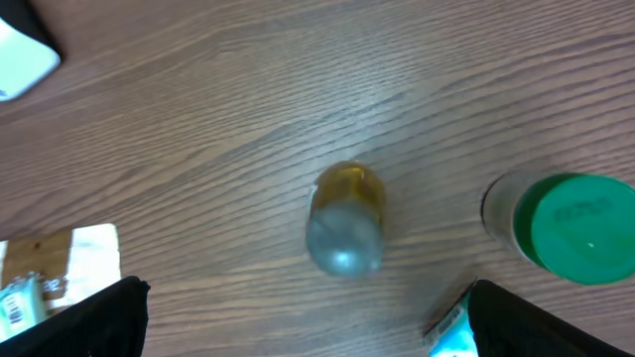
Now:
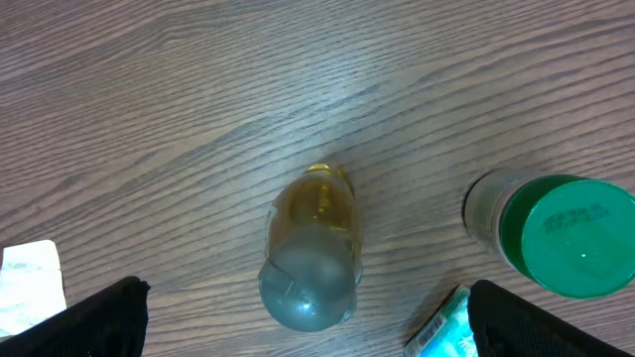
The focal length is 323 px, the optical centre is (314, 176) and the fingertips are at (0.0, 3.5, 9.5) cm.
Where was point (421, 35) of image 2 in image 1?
[443, 48]
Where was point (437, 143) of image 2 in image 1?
[458, 146]
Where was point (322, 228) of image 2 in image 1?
[356, 200]
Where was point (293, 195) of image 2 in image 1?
[331, 175]
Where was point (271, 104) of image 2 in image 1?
[306, 109]
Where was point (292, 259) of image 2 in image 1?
[334, 218]
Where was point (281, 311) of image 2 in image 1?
[323, 261]
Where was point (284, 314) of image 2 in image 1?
[325, 263]
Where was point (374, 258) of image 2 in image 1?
[397, 251]
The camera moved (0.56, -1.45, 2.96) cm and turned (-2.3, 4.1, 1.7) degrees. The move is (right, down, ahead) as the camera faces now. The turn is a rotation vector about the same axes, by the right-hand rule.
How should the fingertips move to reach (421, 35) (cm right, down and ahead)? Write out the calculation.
Same point in image 1: (443, 48)
Lens distortion: small
Corrected for the turn = (443, 48) rotated by (2.3, -4.1, -1.7) degrees = (415, 33)
Disparity in x = 415 − 421 = -6 px, too small to triangulate
Depth ≈ 24.5 cm
Right of the camera = (x − centre x) × depth ÷ focal length = (421 − 314) × 24.5 ÷ 323 = 8.1 cm
Down from the camera = (y − centre y) × depth ÷ focal length = (35 − 176) × 24.5 ÷ 323 = -10.7 cm
Offset = (right, down, depth) − fingertips = (8.1, -10.7, 24.5) − (0.0, 3.5, 9.5) = (8.1, -14.2, 15.0) cm
Between the fingers? no
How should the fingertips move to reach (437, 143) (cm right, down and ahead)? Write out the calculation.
Same point in image 1: (458, 146)
Lens distortion: small
Corrected for the turn = (458, 146) rotated by (2.3, -4.1, -1.7) degrees = (431, 130)
Disparity in y = 130 − 143 = -13 px
Pixels from centre = 130 − 176 = -46 px
Depth = (focal length × move down − pixels from centre × move ahead) ÷ disparity = (323 × (-1.45) − (-46) × 2.96) ÷ (-13) = (-468.35 − (-136.16)) ÷ (-13) = -332.19 ÷ (-13) = 25.6 cm
Right of the camera = (x − centre x) × depth ÷ focal length = (437 − 314) × 25.6 ÷ 323 = 9.7 cm
Down from the camera = (y − centre y) × depth ÷ focal length = (143 − 176) × 25.6 ÷ 323 = -2.6 cm
Offset = (right, down, depth) − fingertips = (9.7, -2.6, 25.6) − (0.0, 3.5, 9.5) = (9.7, -6.1, 16.1) cm
Between the fingers? no
